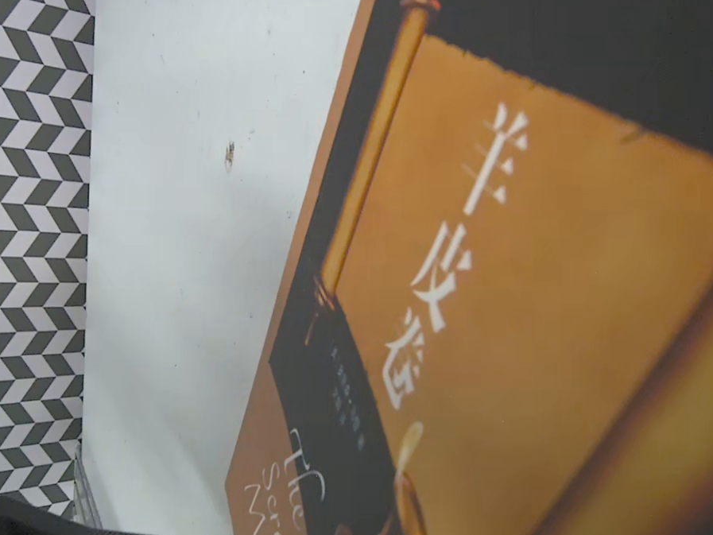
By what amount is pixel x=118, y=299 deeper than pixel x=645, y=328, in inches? 12.3 inches.
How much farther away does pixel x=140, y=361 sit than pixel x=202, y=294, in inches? 3.9 inches.
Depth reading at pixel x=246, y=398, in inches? 8.6 inches.
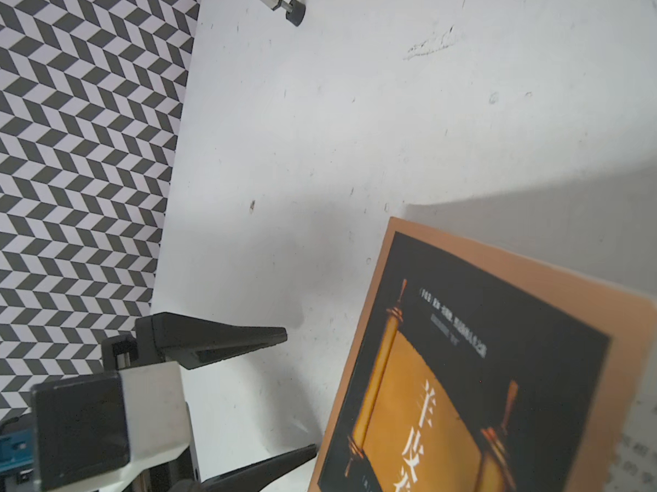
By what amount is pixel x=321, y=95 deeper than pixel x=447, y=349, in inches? 4.6 inches.
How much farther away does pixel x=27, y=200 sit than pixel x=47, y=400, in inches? 15.7 inches.
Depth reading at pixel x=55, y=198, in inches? 21.0 inches.
